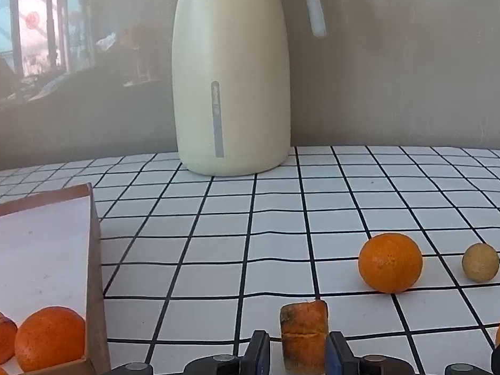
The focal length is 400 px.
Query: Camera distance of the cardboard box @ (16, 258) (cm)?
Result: approximately 27.0 centimeters
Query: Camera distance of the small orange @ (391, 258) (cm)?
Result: approximately 22.8 centimeters
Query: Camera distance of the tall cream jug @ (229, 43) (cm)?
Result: approximately 35.4 centimeters
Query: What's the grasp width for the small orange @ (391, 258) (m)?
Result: approximately 0.040 meters
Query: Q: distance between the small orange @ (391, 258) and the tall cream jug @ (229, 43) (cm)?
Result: approximately 27.3 centimeters
